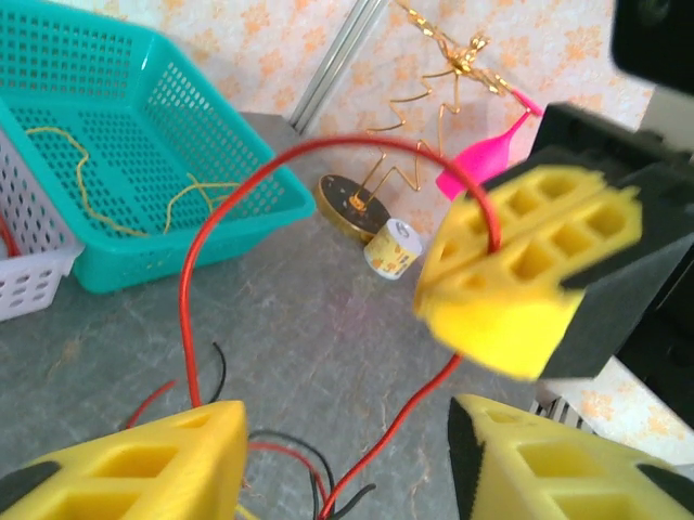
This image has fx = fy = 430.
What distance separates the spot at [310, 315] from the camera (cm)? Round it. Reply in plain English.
The camera is 52 cm from the spot at [310, 315].

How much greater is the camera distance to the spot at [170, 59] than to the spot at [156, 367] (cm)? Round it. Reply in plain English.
Just about 19 cm.

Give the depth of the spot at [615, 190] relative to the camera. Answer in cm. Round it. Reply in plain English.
That's 12 cm.

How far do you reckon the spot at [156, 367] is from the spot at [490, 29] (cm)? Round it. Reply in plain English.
69 cm

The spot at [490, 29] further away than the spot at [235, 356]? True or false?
True.

